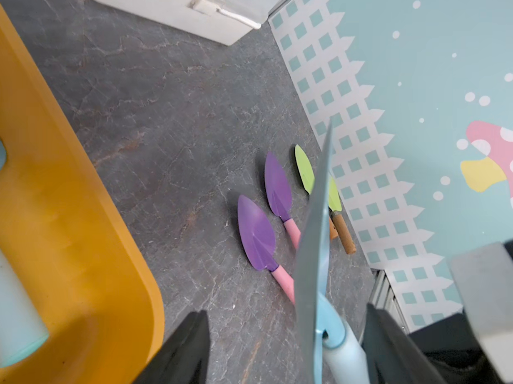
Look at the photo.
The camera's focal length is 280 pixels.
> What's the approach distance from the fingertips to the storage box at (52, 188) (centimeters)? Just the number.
11.2
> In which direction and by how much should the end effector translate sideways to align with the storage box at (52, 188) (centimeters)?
16.6 left
